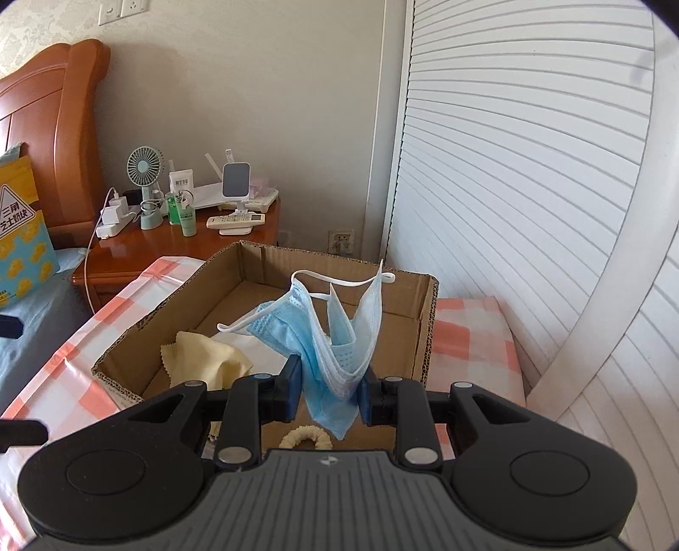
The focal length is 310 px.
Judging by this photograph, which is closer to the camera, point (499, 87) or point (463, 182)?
point (499, 87)

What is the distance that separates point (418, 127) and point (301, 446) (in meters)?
0.724

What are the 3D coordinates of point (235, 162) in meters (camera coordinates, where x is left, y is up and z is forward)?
(0.275, 0.381, 0.852)

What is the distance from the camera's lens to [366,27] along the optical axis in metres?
0.645

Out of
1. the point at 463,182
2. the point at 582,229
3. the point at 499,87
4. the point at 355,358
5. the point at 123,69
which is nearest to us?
the point at 355,358

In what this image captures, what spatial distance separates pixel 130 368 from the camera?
0.248 meters

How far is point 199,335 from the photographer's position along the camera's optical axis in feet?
0.950

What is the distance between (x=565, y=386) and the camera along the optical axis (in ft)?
0.782

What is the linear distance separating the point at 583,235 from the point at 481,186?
9.10 inches

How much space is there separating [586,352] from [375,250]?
0.868 meters

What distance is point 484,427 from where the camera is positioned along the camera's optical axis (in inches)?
2.49

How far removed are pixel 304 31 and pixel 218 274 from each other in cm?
74.2

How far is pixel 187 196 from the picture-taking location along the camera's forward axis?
2.062 feet

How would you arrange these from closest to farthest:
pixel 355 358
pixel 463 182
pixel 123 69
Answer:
pixel 355 358 → pixel 463 182 → pixel 123 69

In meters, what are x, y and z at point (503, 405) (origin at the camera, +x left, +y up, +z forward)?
(-0.047, -0.031, 0.072)

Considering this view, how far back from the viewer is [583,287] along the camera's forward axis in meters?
0.257

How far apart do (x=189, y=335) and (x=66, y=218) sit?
727 mm

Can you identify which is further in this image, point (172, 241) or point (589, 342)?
point (172, 241)

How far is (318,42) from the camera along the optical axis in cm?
66.9

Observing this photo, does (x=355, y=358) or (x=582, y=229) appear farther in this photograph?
(x=582, y=229)

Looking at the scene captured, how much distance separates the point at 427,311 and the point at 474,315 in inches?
4.90

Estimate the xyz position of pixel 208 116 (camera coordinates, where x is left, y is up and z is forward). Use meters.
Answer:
(0.343, 0.499, 0.757)

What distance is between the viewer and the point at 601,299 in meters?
0.199
